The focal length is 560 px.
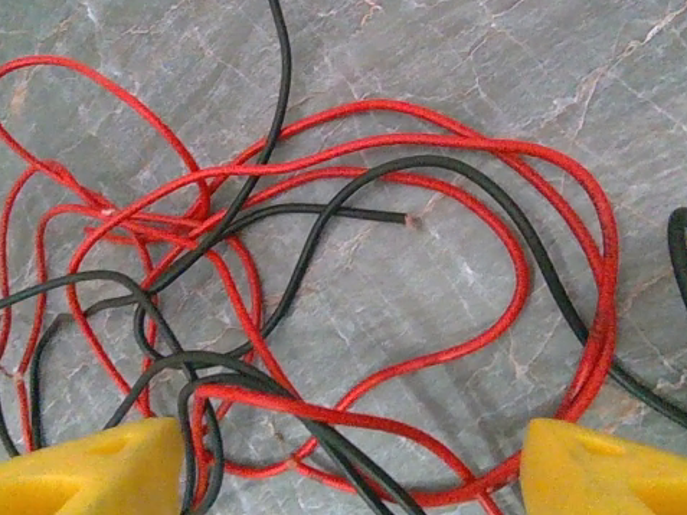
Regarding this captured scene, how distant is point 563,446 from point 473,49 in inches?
4.62

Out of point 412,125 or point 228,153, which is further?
point 228,153

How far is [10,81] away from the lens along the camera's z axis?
0.27 meters

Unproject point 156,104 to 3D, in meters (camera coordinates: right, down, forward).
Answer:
(-0.075, -0.061, 0.222)

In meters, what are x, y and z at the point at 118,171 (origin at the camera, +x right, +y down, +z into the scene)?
(-0.093, -0.035, 0.232)

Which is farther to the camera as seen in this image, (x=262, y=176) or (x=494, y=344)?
(x=262, y=176)

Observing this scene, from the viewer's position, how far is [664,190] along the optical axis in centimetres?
13.4

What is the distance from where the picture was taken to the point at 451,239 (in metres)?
0.16

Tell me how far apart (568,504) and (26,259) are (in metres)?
0.26

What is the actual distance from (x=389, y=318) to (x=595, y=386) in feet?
0.20

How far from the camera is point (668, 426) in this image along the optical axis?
0.436ft

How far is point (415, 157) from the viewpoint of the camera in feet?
0.51

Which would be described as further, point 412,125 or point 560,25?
point 412,125

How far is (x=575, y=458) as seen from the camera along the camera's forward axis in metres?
0.08

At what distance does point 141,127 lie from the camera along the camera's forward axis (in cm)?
22.6

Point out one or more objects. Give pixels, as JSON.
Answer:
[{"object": "cables", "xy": [360, 253]}]

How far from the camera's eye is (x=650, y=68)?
5.34 inches

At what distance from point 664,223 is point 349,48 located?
106mm
